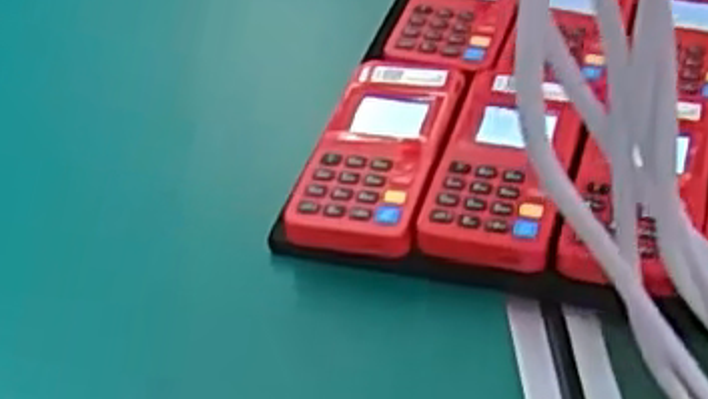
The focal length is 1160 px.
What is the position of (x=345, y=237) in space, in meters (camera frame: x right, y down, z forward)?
(-0.003, 0.017, 0.533)

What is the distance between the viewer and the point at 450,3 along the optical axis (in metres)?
0.627

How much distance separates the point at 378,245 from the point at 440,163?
0.049 m

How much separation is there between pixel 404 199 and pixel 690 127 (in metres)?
0.139

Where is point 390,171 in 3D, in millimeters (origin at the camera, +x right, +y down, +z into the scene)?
(17, -13, 544)

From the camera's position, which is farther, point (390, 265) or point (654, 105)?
point (390, 265)

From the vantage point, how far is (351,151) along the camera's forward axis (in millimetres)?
559

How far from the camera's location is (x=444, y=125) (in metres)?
0.562

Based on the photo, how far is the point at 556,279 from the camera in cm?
50.8

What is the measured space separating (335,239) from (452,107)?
91 millimetres

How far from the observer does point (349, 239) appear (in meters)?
0.533

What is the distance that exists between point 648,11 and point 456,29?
0.461m

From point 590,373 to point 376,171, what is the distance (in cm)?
13.8

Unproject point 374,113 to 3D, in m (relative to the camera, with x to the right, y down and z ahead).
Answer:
(0.010, -0.043, 0.580)

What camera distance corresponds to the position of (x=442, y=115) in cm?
56.8

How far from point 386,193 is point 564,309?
97 mm

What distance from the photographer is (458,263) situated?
1.682ft

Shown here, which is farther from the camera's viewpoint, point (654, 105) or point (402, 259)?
point (402, 259)

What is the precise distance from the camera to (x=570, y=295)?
513 mm

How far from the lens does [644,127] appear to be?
171 mm
